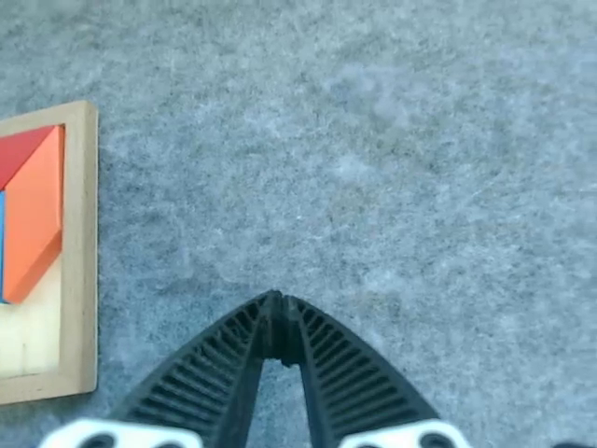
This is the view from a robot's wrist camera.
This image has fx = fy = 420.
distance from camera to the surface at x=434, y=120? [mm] Approx. 157mm.
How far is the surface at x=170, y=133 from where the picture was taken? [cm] Approx. 17.7cm.
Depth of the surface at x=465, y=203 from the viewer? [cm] Approx. 14.7cm.
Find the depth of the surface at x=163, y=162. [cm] Approx. 17.3cm.
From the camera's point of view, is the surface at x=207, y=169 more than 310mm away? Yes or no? No.
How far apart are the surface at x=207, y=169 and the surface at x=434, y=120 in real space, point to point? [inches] Approx. 3.5in.
